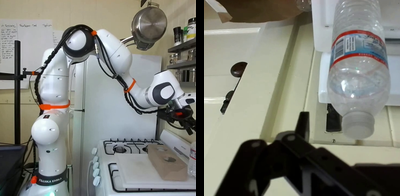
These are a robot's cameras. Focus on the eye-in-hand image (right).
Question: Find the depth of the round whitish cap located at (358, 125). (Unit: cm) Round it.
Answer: 17 cm

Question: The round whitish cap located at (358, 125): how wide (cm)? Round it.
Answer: 3 cm

